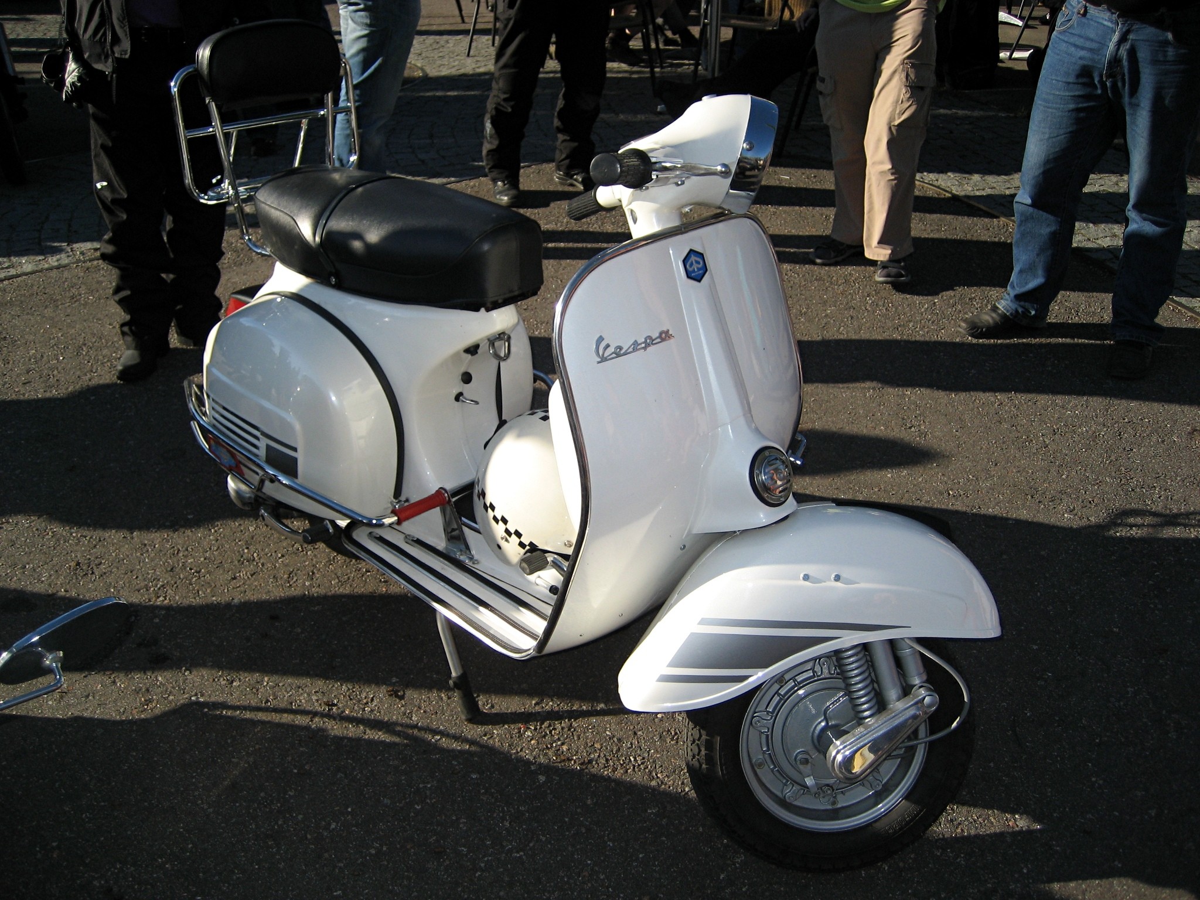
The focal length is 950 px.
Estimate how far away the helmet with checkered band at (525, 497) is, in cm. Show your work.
Opposite edges: (533, 410), (567, 555)
Real size ≈ 35.1 cm
Size in pixels = √((567 - 533)² + (555 - 410)²) = 149 px
Distance from the camera = focal length × real size / size in pixels = 950 × 35.1 / 149 = 223.8 cm
